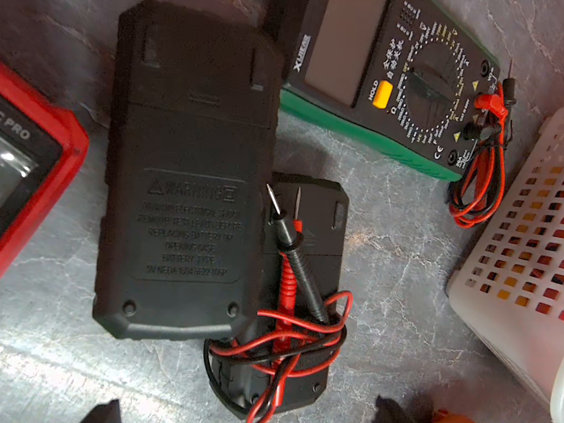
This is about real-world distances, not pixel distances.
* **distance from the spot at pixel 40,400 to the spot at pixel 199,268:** 10.9 cm.
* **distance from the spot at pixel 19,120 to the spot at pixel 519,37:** 34.5 cm.
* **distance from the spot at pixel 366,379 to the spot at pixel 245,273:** 20.3 cm.
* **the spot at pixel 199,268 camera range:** 14.0 cm.
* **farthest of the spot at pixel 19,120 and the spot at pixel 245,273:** The spot at pixel 245,273.
